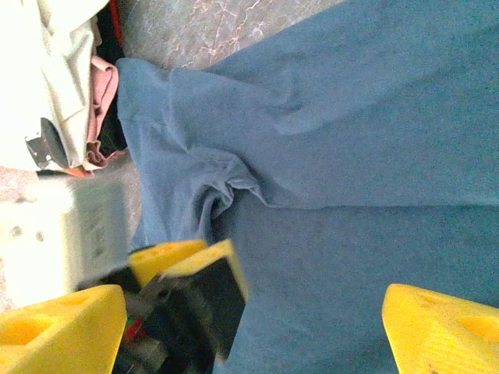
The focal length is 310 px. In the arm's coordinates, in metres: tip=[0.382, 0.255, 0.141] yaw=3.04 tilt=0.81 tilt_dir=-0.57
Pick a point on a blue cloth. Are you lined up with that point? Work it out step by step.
Blue cloth: pixel (359, 114)
Where the gripper would land if lowered vertically: (392, 225)
Error right in the picture ≈ -0.021 m
Error up in the picture ≈ 0.065 m
Picture right, in the arm's axes = (cos(yaw), sin(yaw)) = (cos(3.04), sin(3.04)) = (-0.995, 0.101)
Picture up, in the arm's axes = (-sin(yaw), cos(yaw)) = (-0.101, -0.995)
Move = error right × picture right + error up × picture up = -0.021 × (-0.995, 0.101) + 0.065 × (-0.101, -0.995) = (0.014, -0.067) m
Target = tip + move = (0.382, 0.255) + (0.014, -0.067) = (0.396, 0.188) m
Length of the move = √(0.014² + (-0.067)²) = 0.068 m
Lined up (within 0.02 m)? 0.068 ≥ 0.02, so no
